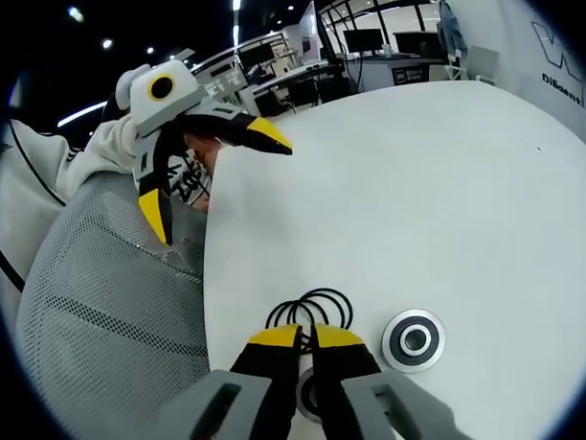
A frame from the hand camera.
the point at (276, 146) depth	6.7 in
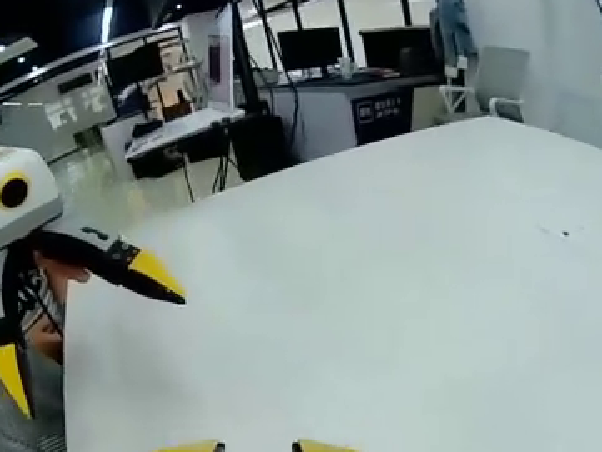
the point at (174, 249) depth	18.3 in
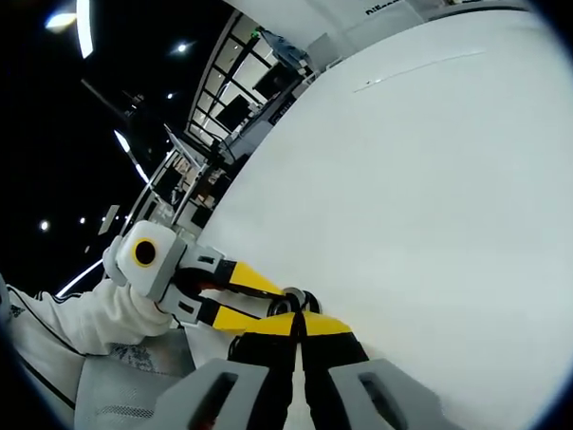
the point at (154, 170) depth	192.7 in
